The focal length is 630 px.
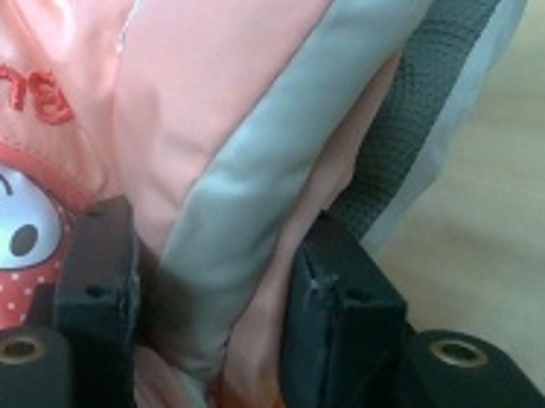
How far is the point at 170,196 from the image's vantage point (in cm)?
8.9

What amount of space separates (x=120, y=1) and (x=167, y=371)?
5.5cm

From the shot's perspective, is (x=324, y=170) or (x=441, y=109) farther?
(x=441, y=109)

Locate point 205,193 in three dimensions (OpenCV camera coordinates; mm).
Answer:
(-9, -1, 86)

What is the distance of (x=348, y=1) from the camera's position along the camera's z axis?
7.7 centimetres

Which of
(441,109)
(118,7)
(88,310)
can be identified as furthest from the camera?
(441,109)

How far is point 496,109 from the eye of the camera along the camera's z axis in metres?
0.231

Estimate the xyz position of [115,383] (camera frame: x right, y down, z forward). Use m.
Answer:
(-0.019, 0.022, 0.074)

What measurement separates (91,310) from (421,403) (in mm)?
37

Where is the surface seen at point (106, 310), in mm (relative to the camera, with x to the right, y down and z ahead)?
(-19, 13, 72)

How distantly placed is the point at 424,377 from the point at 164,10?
5.6 centimetres

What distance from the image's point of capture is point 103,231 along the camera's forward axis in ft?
0.288

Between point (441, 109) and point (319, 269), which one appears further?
point (441, 109)

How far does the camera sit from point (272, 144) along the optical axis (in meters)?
0.085

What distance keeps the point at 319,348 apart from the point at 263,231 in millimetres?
18

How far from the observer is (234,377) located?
3.87 inches

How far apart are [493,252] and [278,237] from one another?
0.127 metres

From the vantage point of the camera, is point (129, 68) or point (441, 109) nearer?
point (129, 68)

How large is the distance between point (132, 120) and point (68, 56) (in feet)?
0.050

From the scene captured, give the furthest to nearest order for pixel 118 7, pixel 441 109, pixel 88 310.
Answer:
pixel 441 109 > pixel 118 7 > pixel 88 310

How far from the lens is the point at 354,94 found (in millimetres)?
86

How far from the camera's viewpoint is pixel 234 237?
90 mm

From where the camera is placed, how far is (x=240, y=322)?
97mm
